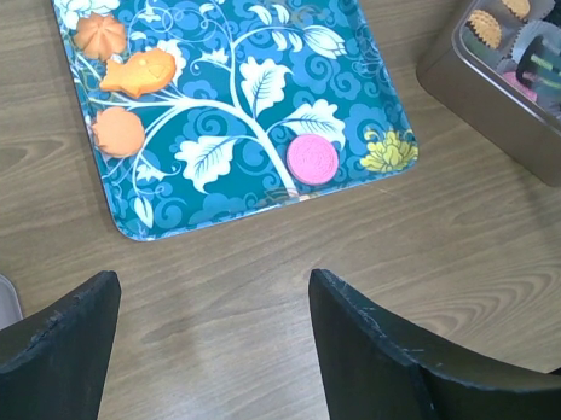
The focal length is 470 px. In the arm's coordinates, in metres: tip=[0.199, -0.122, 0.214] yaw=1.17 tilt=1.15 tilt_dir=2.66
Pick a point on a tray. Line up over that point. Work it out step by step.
Tray: pixel (255, 11)
Where the gripper would land: (166, 323)
Error right in the image ≈ 0.073 m
Error up in the image ≈ 0.273 m
Image right, in the arm's axes = (cos(yaw), sin(yaw)) = (cos(1.17), sin(1.17)) = (0.390, 0.921)
Image up, in the arm's axes = (-sin(yaw), cos(yaw)) = (-0.921, 0.390)
Move = error right · image right + error up · image up = 0.073 · (0.390, 0.921) + 0.273 · (-0.921, 0.390) = (-0.223, 0.174) m
Target = tip + move = (0.199, -0.122) + (-0.223, 0.174) = (-0.024, 0.052) m
Distance to move = √((-0.223)² + 0.174²) = 0.283 m
Lined up already (within 0.02 m)? 0.283 ≥ 0.02, so no
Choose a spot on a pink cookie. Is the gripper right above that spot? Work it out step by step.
Pink cookie: pixel (312, 156)
Where the gripper would land: (166, 323)
Error right in the image ≈ 0.116 m
Error up in the image ≈ 0.135 m
Image right, in the arm's axes = (cos(yaw), sin(yaw)) = (cos(1.17), sin(1.17)) = (0.390, 0.921)
Image up, in the arm's axes = (-sin(yaw), cos(yaw)) = (-0.921, 0.390)
Move = error right · image right + error up · image up = 0.116 · (0.390, 0.921) + 0.135 · (-0.921, 0.390) = (-0.079, 0.159) m
Target = tip + move = (0.199, -0.122) + (-0.079, 0.159) = (0.120, 0.037) m
Distance to move = √((-0.079)² + 0.159²) = 0.178 m
Lined up (within 0.02 m)? 0.178 ≥ 0.02, so no
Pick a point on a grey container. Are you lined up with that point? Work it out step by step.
Grey container: pixel (451, 74)
Where the gripper would land: (166, 323)
Error right in the image ≈ 0.241 m
Error up in the image ≈ 0.213 m
Image right, in the arm's axes = (cos(yaw), sin(yaw)) = (cos(1.17), sin(1.17)) = (0.390, 0.921)
Image up, in the arm's axes = (-sin(yaw), cos(yaw)) = (-0.921, 0.390)
Move = error right · image right + error up · image up = 0.241 · (0.390, 0.921) + 0.213 · (-0.921, 0.390) = (-0.102, 0.305) m
Target = tip + move = (0.199, -0.122) + (-0.102, 0.305) = (0.097, 0.183) m
Distance to move = √((-0.102)² + 0.305²) = 0.322 m
Lined up (within 0.02 m)? 0.322 ≥ 0.02, so no
